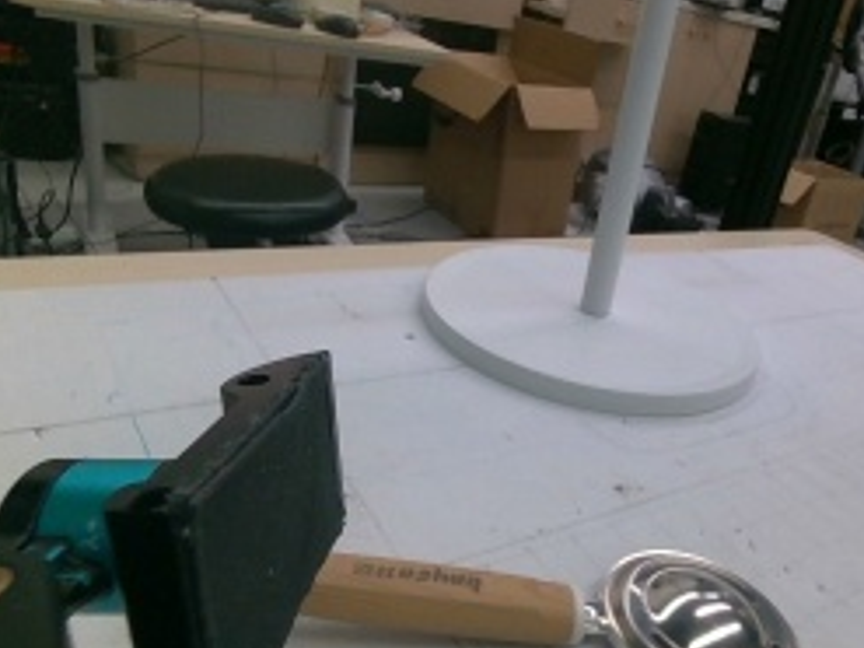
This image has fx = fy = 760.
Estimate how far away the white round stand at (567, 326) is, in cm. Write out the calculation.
Real size ≈ 19.8 cm
Opposite edges: (427, 284), (748, 381)
Size in the image = sqrt((748 - 427)^2 + (381 - 284)^2) = 335 px
Depth = focal length * real size / size in the image = 760 * 19.8 / 335 = 44.9 cm
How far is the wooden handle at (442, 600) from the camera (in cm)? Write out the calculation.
Real size ≈ 1.9 cm
Opposite edges: (439, 631), (447, 569)
Size in the image = sqrt((447 - 439)^2 + (631 - 569)^2) = 63 px
Depth = focal length * real size / size in the image = 760 * 1.9 / 63 = 22.9 cm
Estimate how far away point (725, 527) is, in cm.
32.3
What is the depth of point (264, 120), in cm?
203.9
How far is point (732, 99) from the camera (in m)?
3.598
